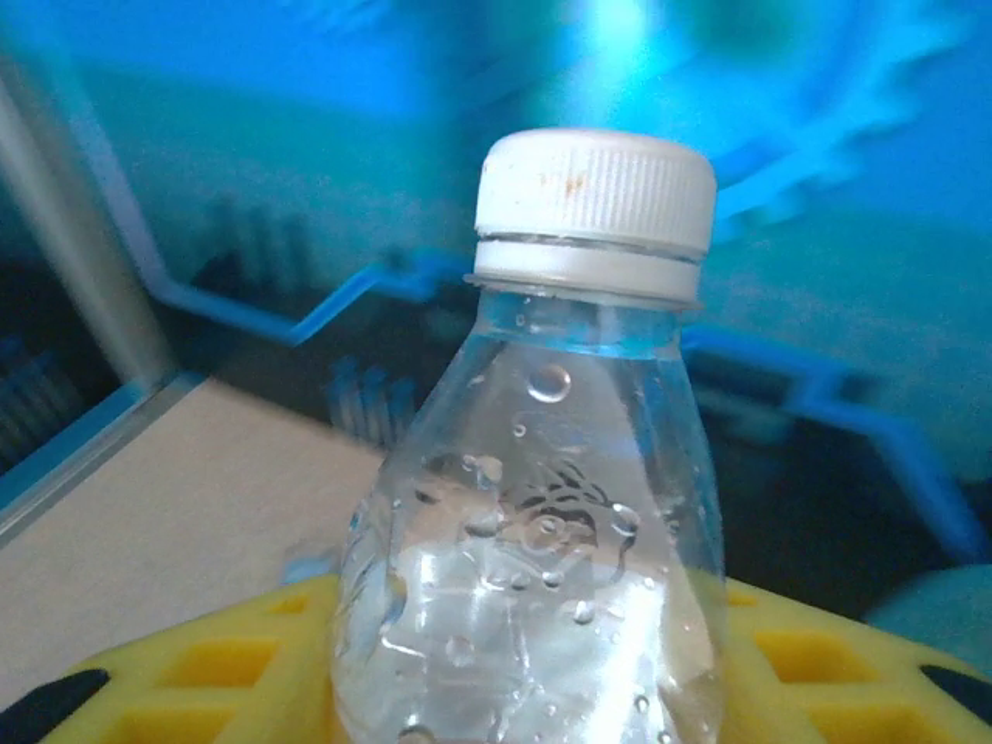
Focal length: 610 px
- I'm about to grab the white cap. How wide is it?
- 2.1 cm.
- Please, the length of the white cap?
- 3.4 cm.
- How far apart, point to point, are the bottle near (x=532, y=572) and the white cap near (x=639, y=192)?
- 5.3 cm.
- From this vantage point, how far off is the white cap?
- 8.2 cm.
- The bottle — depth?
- 7.9 cm.
